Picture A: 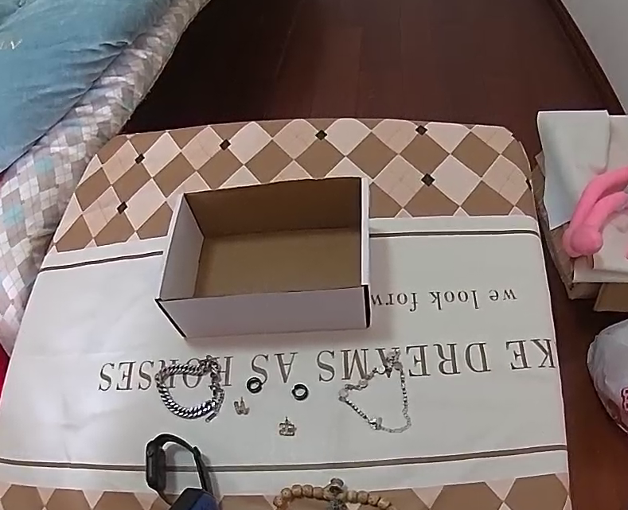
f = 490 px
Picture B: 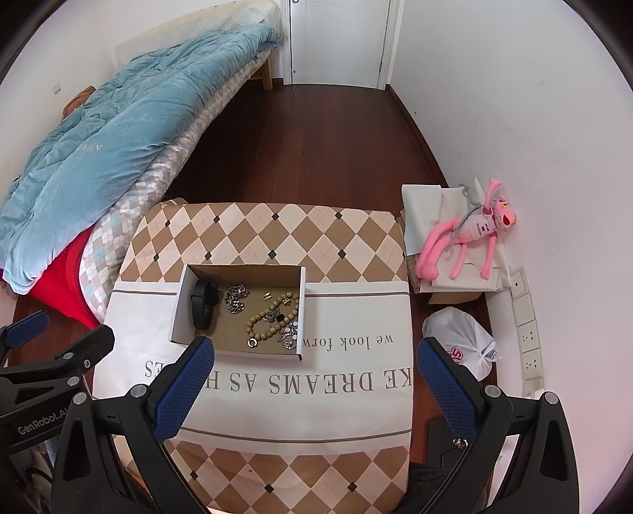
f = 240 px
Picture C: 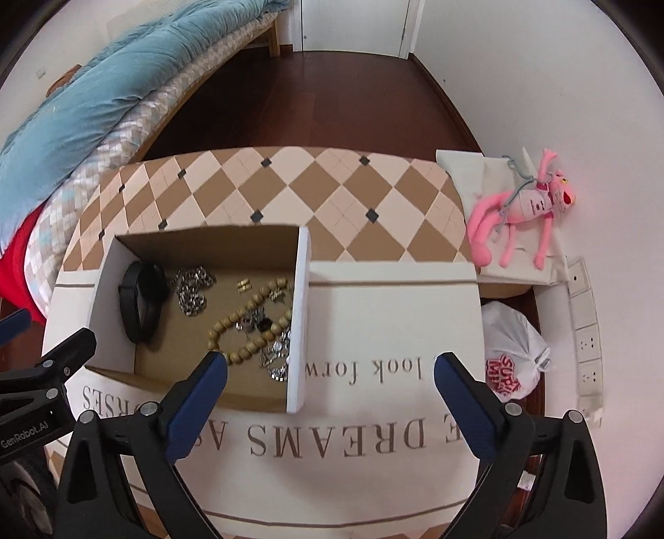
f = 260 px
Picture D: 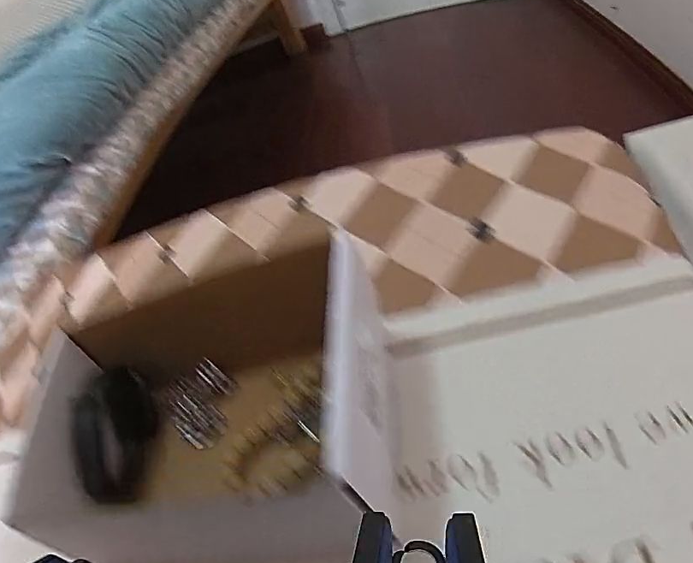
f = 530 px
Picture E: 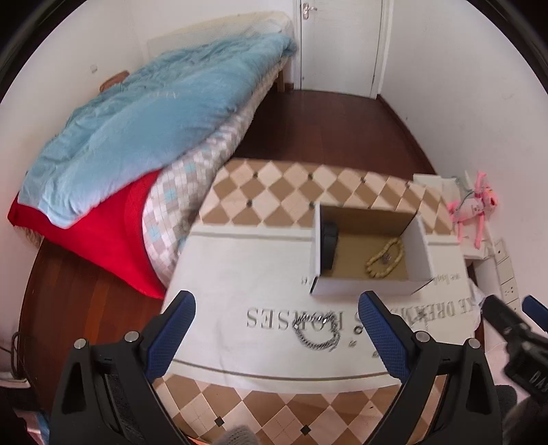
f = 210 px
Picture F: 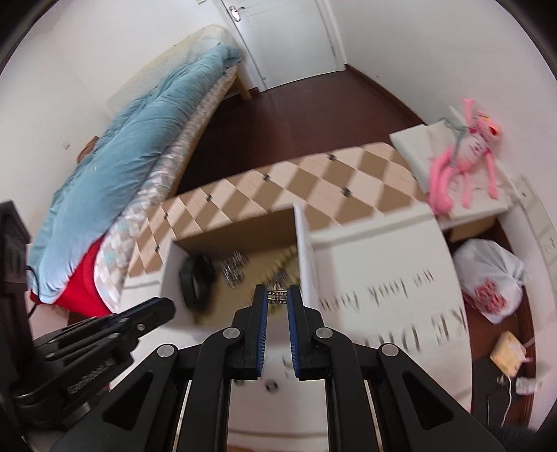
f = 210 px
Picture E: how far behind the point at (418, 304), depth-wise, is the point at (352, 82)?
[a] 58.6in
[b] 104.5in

[a]

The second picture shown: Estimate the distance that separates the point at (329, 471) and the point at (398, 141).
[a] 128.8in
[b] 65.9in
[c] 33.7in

[b]

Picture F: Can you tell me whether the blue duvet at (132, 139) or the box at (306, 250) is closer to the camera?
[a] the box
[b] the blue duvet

[a]

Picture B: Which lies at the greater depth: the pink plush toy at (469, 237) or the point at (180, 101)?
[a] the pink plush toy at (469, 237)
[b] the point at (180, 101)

[a]

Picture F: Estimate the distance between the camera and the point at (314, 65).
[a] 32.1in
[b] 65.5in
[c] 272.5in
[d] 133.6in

[b]

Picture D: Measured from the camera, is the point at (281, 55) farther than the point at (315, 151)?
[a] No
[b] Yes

[b]

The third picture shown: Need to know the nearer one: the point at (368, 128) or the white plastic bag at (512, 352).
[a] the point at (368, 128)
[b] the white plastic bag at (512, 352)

[b]

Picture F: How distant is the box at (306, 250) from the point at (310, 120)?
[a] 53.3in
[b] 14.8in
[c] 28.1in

[a]

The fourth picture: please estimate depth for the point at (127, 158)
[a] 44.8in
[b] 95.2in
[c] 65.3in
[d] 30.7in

[d]

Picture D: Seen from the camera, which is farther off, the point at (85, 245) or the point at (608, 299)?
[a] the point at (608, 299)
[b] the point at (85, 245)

[b]

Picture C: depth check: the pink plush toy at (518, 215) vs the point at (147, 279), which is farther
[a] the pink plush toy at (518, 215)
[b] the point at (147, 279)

[a]

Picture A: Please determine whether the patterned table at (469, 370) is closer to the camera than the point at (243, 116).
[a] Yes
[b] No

[a]

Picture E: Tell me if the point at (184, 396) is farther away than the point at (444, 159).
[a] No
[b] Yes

[a]

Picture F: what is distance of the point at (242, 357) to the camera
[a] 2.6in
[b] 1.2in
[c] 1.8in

[a]

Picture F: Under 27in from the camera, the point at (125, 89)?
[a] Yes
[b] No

[b]

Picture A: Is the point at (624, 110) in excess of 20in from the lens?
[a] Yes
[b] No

[a]

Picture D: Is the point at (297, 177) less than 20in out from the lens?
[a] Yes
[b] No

[b]

